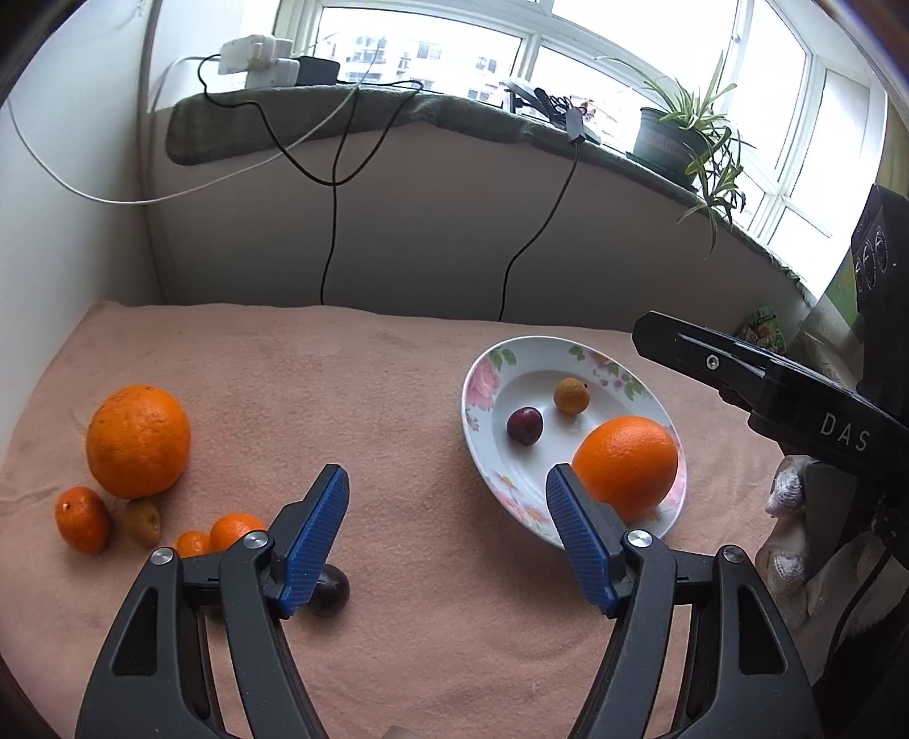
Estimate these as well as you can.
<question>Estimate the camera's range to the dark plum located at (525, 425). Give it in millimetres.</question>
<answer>around 222 mm</answer>
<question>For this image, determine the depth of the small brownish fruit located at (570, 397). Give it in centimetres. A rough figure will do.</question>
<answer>around 25 cm</answer>
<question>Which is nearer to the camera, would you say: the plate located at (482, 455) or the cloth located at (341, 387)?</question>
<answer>the plate</answer>
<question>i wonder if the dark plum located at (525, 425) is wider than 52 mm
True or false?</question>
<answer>false</answer>
